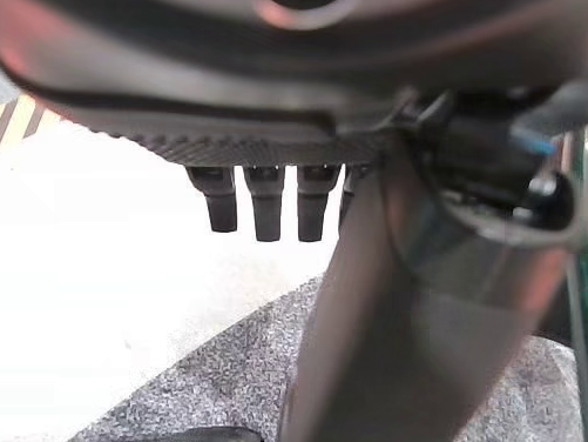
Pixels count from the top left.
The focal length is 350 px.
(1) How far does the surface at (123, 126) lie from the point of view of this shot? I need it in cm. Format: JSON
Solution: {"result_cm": 6.6}
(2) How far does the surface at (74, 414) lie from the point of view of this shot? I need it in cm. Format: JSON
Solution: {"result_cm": 42.8}
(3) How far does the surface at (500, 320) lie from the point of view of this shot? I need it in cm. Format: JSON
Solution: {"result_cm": 6.1}
